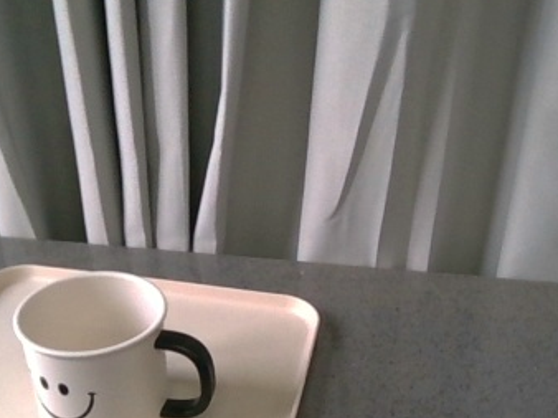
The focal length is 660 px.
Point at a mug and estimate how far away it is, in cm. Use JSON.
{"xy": [93, 336], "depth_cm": 46.6}
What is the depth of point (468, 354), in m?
0.519
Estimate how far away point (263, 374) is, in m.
0.498
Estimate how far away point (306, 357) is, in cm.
50.6
